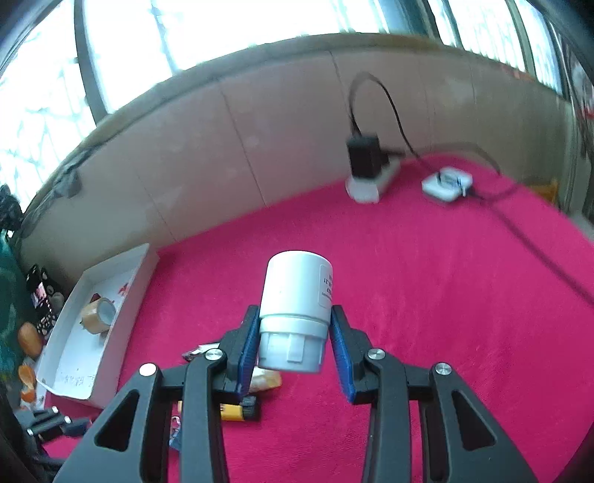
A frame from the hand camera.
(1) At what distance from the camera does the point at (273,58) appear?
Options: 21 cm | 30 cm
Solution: 30 cm
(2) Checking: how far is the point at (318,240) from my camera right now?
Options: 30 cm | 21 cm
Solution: 30 cm
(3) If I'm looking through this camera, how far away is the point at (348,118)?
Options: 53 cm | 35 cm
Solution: 35 cm
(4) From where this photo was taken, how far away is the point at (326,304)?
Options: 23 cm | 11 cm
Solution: 11 cm
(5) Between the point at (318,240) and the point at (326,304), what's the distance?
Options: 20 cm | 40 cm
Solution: 20 cm
